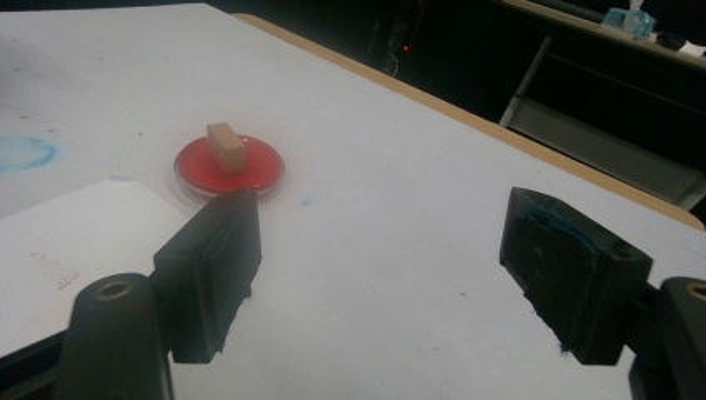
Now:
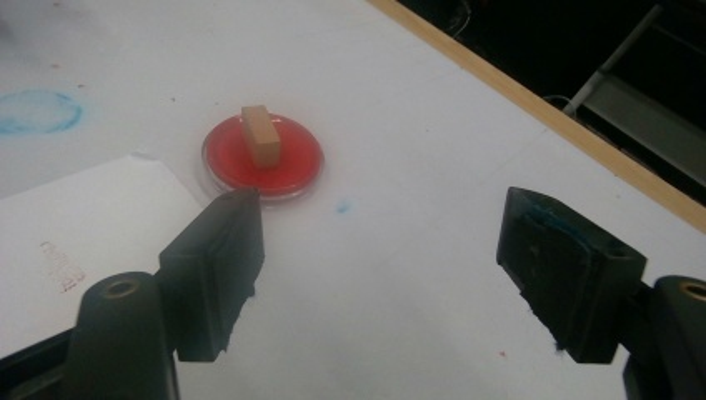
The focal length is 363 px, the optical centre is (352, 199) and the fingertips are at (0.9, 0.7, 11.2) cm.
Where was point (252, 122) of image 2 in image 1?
[218, 134]
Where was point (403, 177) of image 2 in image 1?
[355, 174]
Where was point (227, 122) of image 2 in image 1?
[194, 143]
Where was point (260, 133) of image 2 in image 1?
[226, 141]
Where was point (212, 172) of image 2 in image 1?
[187, 183]
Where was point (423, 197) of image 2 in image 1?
[375, 188]
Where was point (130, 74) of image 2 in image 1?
[97, 117]
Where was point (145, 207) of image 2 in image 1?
[128, 219]
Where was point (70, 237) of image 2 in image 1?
[59, 249]
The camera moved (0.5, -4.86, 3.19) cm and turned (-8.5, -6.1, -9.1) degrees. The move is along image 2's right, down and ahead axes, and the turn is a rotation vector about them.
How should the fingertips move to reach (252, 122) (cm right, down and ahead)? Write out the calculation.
Match in image 1: (218, 134)
Lens distortion: small
With the camera's turn undone = (218, 134) rotated by (8.5, 6.1, 9.1) degrees = (272, 62)
Parallax in y = 62 - 122 = -60 px
Pixels from centre = 62 - 199 = -137 px
Depth = (focal length × move down - pixels from centre × move ahead) / parallax = (363 × (-4.86) - (-137) × 3.19) / (-60) = (-1764.18 - (-437.03)) / (-60) = -1327.15 / (-60) = 22.1 cm
Right of the camera = (x - centre x) × depth / focal length = (252 - 352) × 22.1 / 363 = -6.1 cm
Down from the camera = (y - centre y) × depth / focal length = (122 - 199) × 22.1 / 363 = -4.7 cm
From the fingertips = (right, down, depth) - fingertips = (-6.1, -4.7, 22.1) - (0.9, 0.7, 11.2) = (-7.0, -5.4, 10.9) cm
Between the fingers? no
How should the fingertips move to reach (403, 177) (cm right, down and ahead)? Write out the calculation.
Match in image 1: (355, 174)
Lens distortion: small
With the camera's turn undone = (355, 174) rotated by (8.5, 6.1, 9.1) degrees = (403, 123)
Parallax in y = 123 - 177 = -54 px
Pixels from centre = 123 - 199 = -76 px
Depth = (focal length × move down - pixels from centre × move ahead) / parallax = (363 × (-4.86) - (-76) × 3.19) / (-54) = (-1764.18 - (-242.44)) / (-54) = -1521.74 / (-54) = 28.2 cm
Right of the camera = (x - centre x) × depth / focal length = (403 - 352) × 28.2 / 363 = 4.0 cm
Down from the camera = (y - centre y) × depth / focal length = (177 - 199) × 28.2 / 363 = -1.7 cm
From the fingertips = (right, down, depth) - fingertips = (4.0, -1.7, 28.2) - (0.9, 0.7, 11.2) = (3.1, -2.4, 17.0) cm
Between the fingers? no
